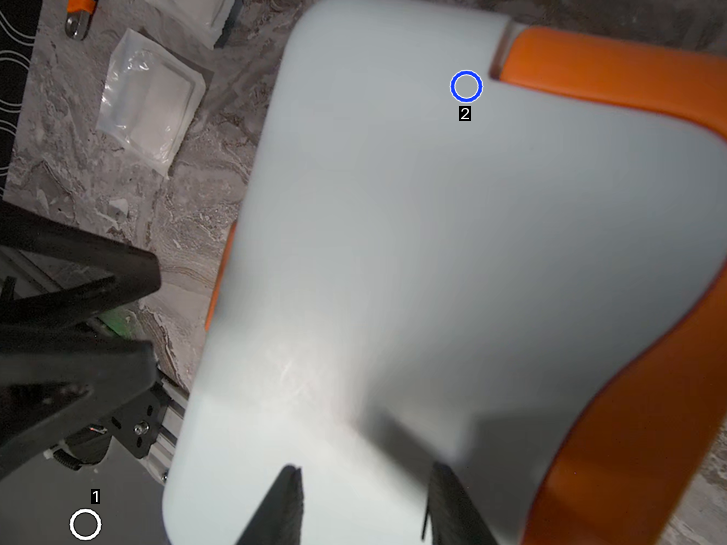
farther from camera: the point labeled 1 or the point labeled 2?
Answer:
the point labeled 1
